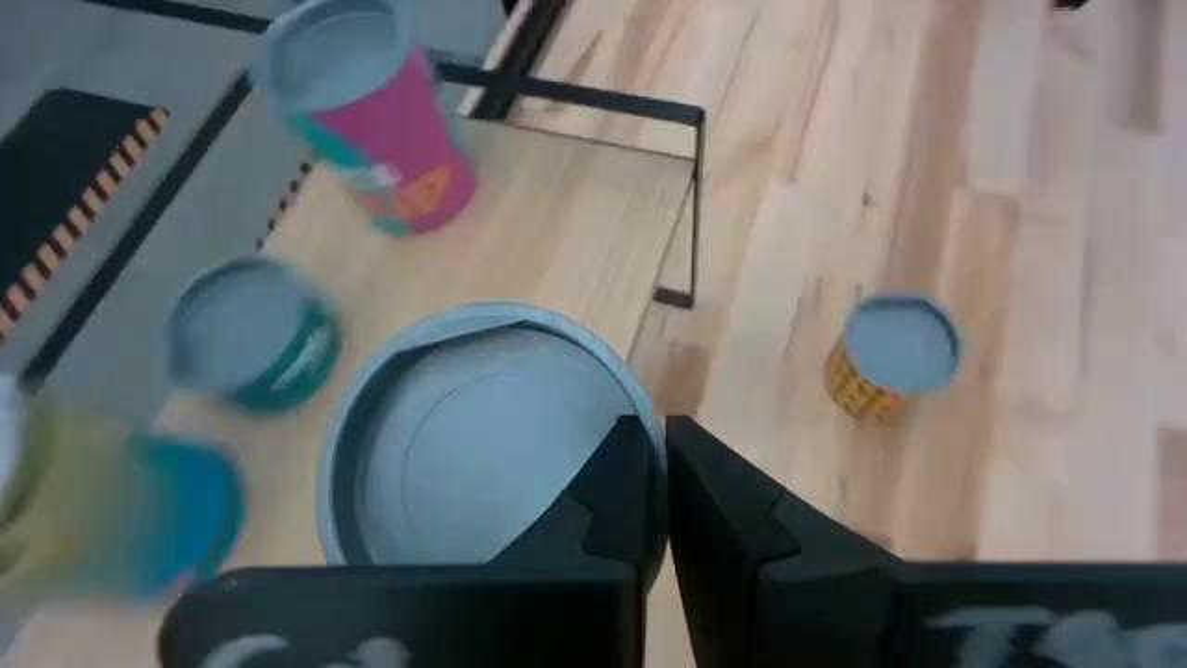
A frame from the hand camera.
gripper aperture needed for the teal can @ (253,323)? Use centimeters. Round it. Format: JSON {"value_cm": 7}
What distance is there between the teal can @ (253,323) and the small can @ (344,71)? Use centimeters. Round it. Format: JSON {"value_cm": 11}
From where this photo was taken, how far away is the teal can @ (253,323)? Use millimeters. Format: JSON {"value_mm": 249}
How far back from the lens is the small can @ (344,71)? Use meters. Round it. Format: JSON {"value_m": 0.23}
